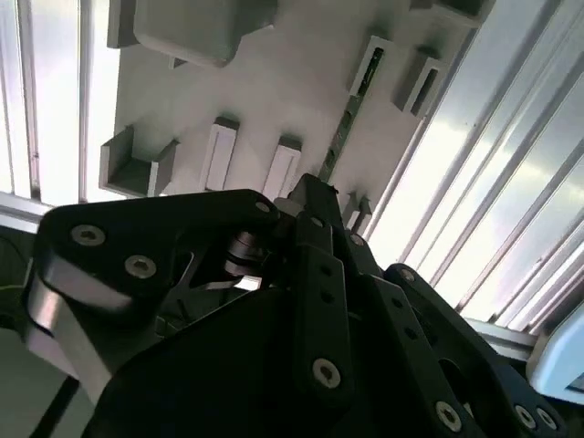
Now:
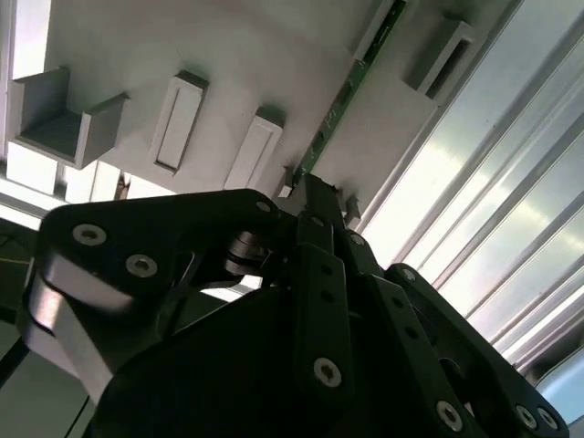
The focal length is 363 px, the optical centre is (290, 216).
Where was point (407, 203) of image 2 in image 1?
[410, 198]
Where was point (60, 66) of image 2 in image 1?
[126, 126]
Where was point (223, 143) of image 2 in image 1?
[255, 169]
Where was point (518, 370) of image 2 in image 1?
[532, 332]
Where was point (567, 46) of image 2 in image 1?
[520, 58]
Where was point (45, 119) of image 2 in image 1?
[120, 168]
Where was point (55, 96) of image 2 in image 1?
[125, 149]
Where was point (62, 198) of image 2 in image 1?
hidden
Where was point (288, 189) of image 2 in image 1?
hidden
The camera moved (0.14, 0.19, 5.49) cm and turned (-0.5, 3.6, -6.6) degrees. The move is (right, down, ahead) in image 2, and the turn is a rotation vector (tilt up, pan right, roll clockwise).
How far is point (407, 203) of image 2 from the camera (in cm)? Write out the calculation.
Match in image 1: (410, 198)
Lens distortion: small
Corrected for the turn = (410, 198) rotated by (0.5, -3.6, 6.6) degrees = (387, 208)
Shift in x = 387 - 407 = -20 px
Pixels from centre = 387 - 290 = 97 px
Depth = (focal length * move right - pixels from centre * move ahead) / shift = (363 * 0.14 - 97 * 5.49) / (-20) = (50.82 - 532.53) / (-20) = -481.71 / (-20) = 24.1 cm
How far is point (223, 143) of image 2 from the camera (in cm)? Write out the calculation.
Match in image 1: (255, 169)
Lens distortion: small
Corrected for the turn = (255, 169) rotated by (0.5, -3.6, 6.6) degrees = (238, 160)
Shift in y = 160 - 143 = 17 px
Pixels from centre = 160 - 216 = -56 px
Depth = (focal length * move down - pixels from centre * move ahead) / shift = (363 * 0.19 - (-56) * 5.49) / 17 = (68.97 - (-307.44)) / 17 = 376.41 / 17 = 22.1 cm
